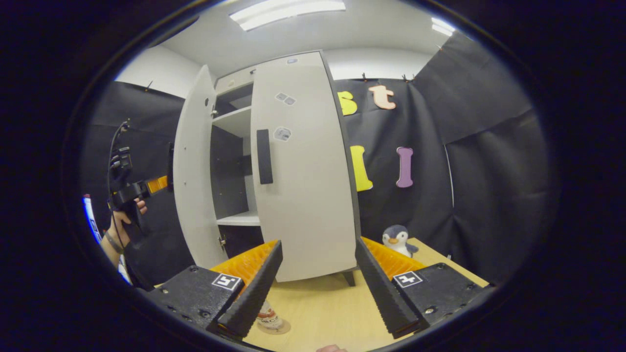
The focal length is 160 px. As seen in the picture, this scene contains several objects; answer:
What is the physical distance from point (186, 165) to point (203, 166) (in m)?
0.085

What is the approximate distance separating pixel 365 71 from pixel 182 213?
1603mm

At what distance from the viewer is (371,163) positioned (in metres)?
0.909

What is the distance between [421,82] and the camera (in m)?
0.782

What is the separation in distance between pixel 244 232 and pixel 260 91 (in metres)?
0.678

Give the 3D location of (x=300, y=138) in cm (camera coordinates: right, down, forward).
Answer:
(-3.6, -12.3, 40.0)

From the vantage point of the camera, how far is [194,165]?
16.24 inches

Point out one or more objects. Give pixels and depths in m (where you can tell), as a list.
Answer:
- table [323,312]
- plush penguin [397,239]: 0.477 m
- round coaster [283,328]

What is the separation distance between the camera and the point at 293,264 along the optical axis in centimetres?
36.9

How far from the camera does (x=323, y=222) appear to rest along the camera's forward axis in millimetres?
390

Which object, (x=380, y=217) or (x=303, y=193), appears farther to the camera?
(x=380, y=217)

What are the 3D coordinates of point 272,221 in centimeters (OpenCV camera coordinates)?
(-10.4, 11.8, 36.9)

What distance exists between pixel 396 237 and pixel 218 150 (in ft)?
2.634

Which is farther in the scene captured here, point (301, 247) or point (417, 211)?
point (417, 211)

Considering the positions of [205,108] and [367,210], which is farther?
[367,210]

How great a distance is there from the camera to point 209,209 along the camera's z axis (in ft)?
1.530

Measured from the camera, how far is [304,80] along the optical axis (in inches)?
16.71

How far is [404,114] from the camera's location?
2.906 feet
